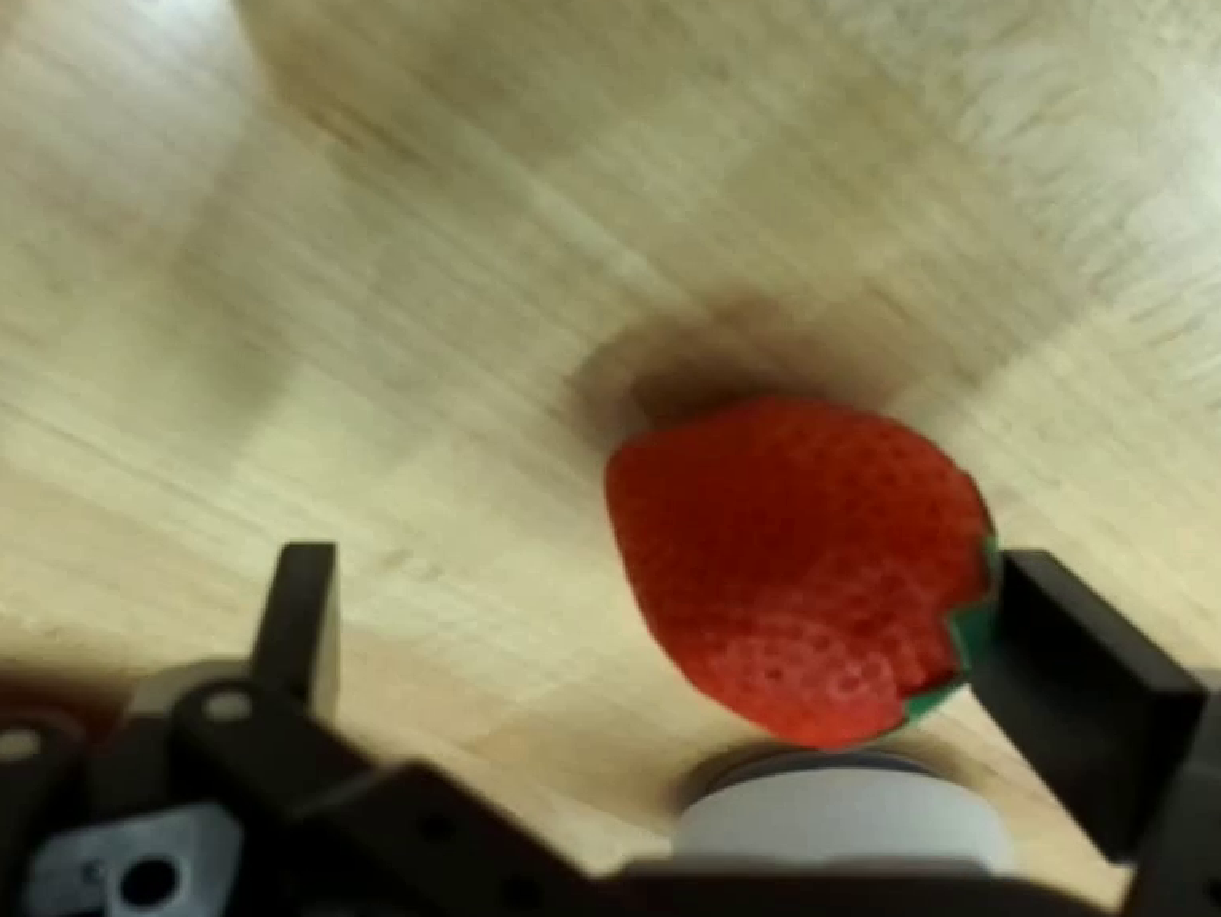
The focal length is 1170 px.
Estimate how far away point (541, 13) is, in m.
0.118
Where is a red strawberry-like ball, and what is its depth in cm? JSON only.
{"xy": [802, 574], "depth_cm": 13.6}
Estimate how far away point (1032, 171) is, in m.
0.128
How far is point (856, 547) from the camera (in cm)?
13.5
